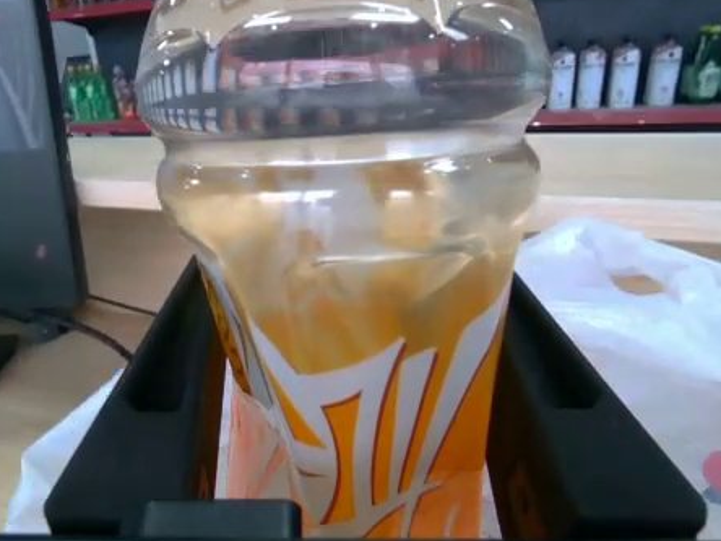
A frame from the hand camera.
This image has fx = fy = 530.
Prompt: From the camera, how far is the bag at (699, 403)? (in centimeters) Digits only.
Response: 21

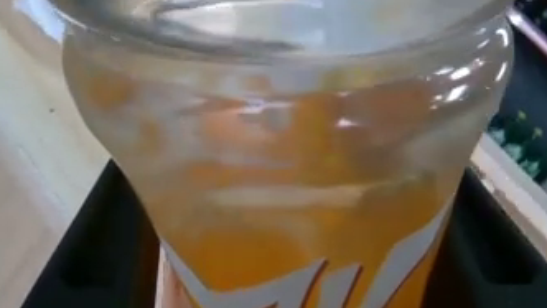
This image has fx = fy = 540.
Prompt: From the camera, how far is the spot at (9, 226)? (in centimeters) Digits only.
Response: 38

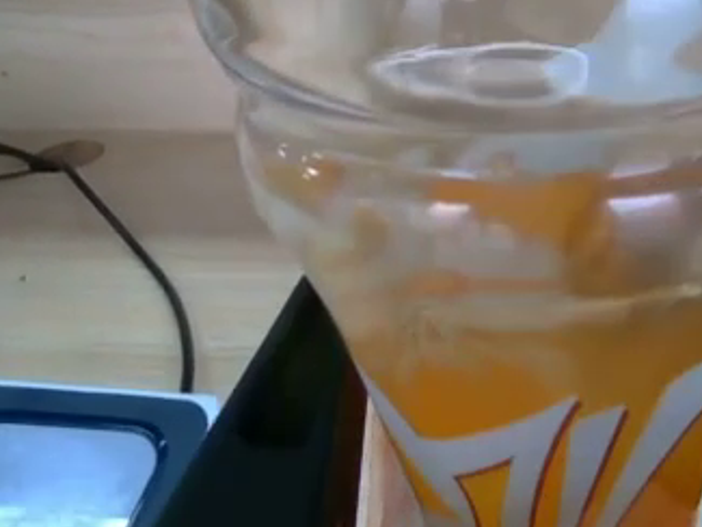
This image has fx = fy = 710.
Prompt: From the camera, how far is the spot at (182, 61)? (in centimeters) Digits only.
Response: 52

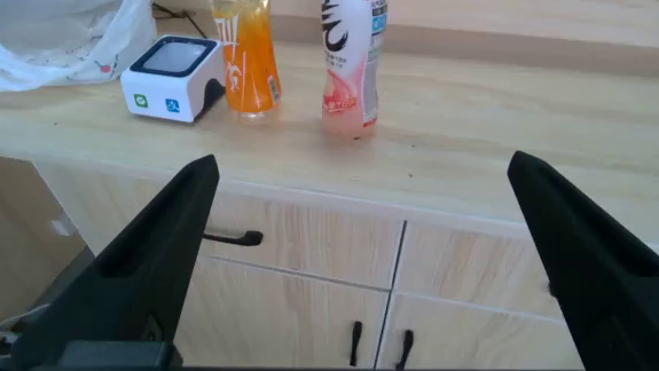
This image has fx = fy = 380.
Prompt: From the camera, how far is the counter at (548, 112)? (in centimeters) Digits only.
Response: 51

